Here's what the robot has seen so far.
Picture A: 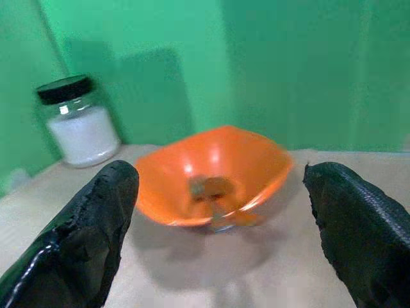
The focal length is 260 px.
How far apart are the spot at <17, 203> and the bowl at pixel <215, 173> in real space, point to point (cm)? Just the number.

33.1

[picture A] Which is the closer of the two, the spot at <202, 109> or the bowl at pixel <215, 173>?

bowl at pixel <215, 173>

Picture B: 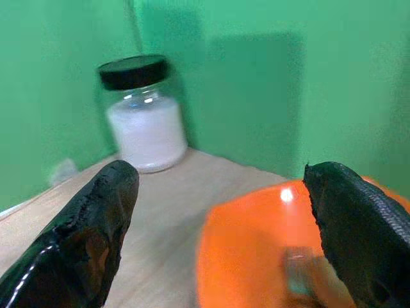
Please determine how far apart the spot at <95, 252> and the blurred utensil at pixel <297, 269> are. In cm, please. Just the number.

20.1

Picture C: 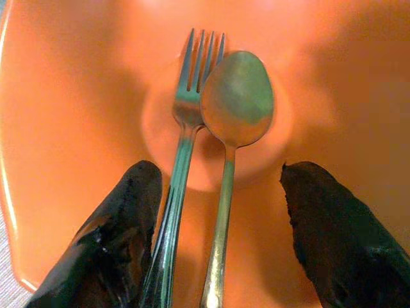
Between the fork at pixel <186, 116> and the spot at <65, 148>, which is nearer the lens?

spot at <65, 148>

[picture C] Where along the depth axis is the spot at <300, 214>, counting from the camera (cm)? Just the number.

8.6

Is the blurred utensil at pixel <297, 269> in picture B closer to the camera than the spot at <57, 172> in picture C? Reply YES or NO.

NO

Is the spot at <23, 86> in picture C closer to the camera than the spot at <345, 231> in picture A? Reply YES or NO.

NO

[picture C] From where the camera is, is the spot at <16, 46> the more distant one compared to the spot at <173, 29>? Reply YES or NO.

NO

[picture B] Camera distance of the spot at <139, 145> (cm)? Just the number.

36.1

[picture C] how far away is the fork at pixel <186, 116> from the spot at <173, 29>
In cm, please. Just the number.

4.8

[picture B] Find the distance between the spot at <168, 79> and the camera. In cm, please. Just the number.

35.3

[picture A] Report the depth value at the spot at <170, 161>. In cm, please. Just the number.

36.3

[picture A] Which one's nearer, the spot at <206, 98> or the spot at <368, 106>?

spot at <368, 106>

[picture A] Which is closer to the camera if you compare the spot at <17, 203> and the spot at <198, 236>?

spot at <198, 236>

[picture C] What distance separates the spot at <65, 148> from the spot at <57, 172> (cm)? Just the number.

1.2

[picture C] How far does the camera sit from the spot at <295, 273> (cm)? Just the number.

8.9

